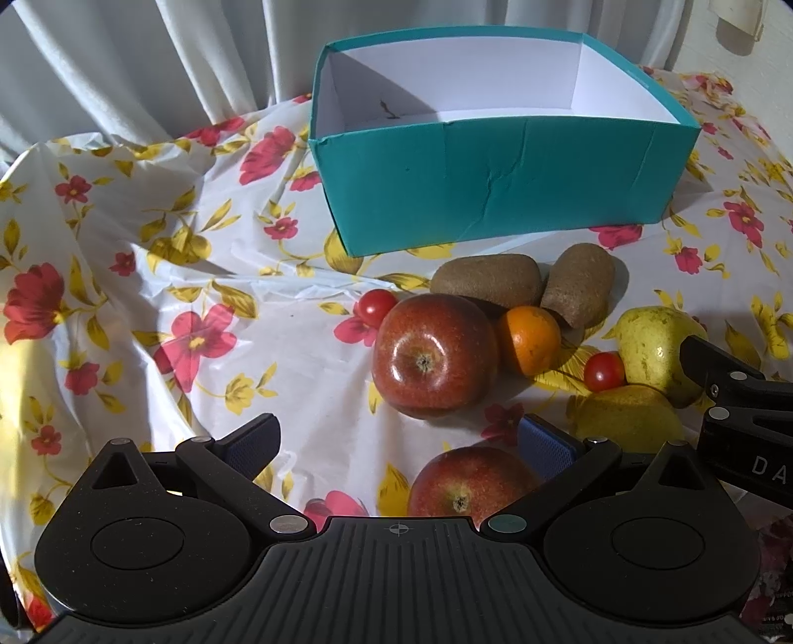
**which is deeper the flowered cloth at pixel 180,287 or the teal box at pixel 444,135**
The flowered cloth.

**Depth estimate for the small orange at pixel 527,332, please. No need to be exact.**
~8 inches.

